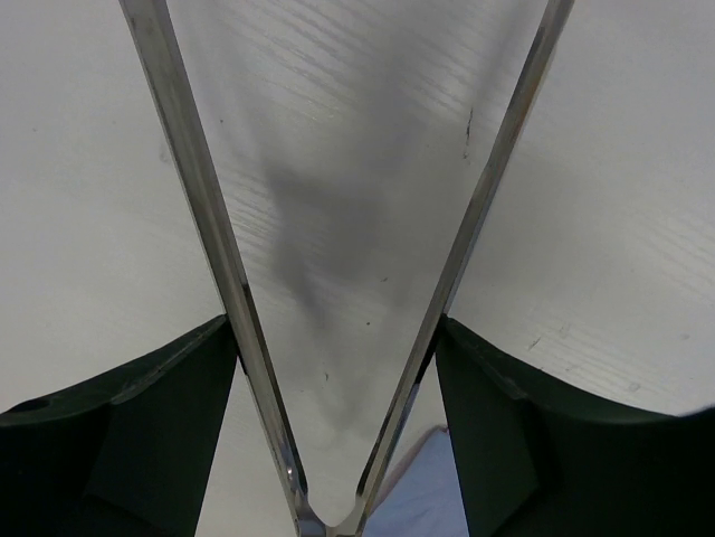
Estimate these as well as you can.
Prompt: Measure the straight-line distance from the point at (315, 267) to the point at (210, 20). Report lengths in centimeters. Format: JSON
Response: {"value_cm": 9.1}

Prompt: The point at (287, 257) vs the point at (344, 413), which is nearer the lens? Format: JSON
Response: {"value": "point at (287, 257)"}

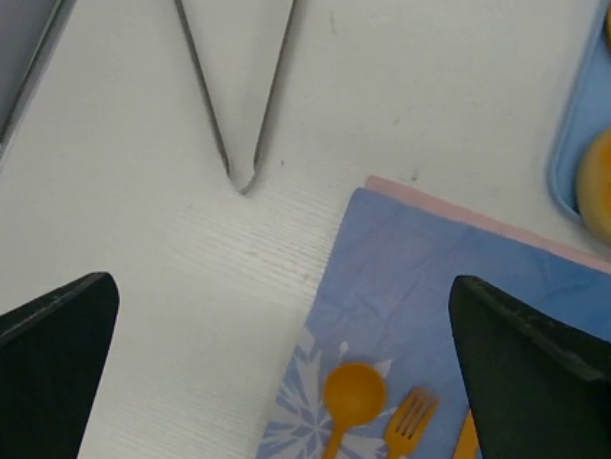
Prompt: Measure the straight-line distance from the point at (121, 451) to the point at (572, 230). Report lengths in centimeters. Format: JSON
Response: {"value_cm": 34.9}

